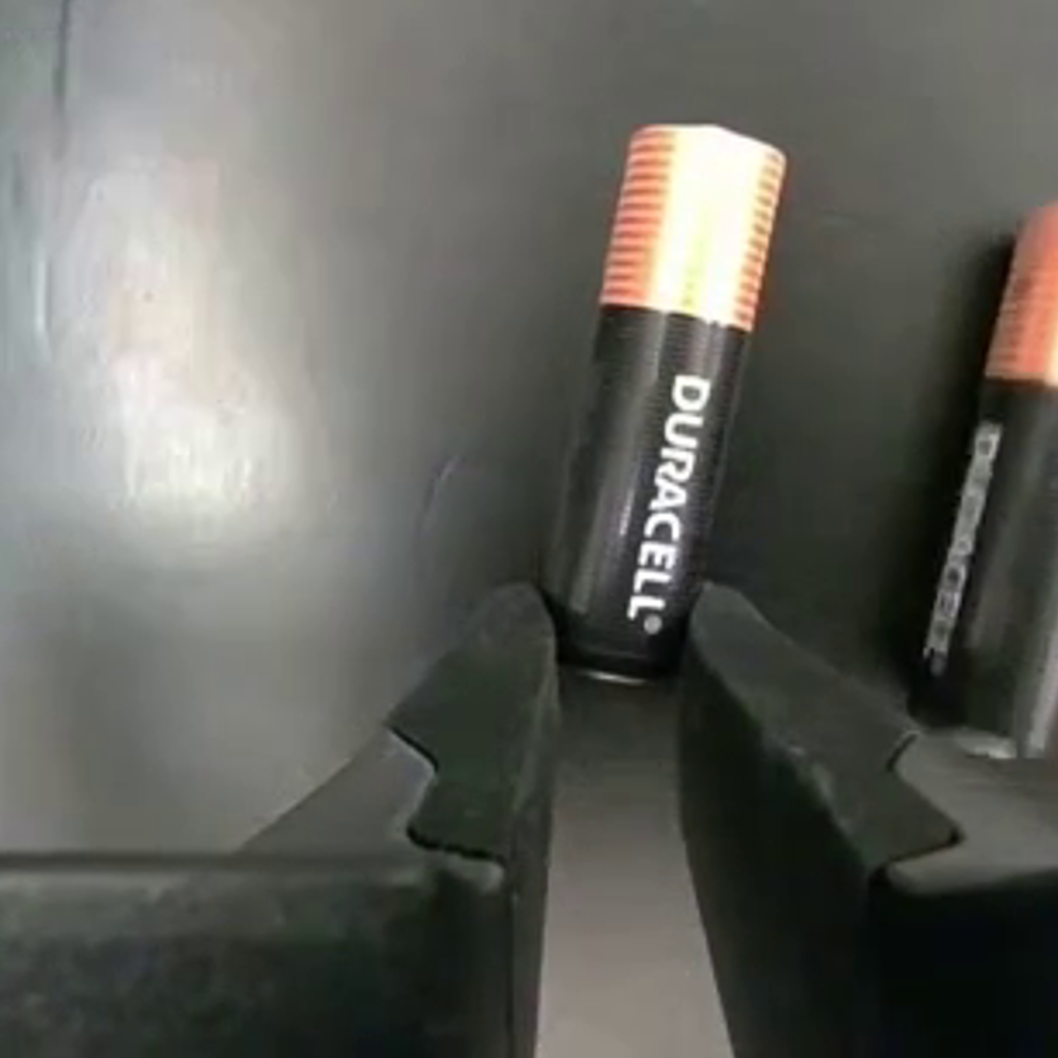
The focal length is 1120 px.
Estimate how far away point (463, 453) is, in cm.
11.2
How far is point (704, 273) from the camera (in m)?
0.098
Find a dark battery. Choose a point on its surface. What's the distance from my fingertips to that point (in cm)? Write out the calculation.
Where the fingertips would meet: pixel (606, 647), depth ≈ 11.0 cm
Dark battery: pixel (704, 177), depth ≈ 9.8 cm
Ahead = object depth - fingertip depth = 9.8 - 11.0 = -1.2 cm
Right of the fingertips ≈ 0.8 cm
Down from the fingertips ≈ -4.3 cm
Distance = sqrt(ahead^2 + right^2 + down^2) = sqrt((-1.2)^2 + 0.8^2 + (-4.3)^2) = 4.5 cm
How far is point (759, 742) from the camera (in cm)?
7.3
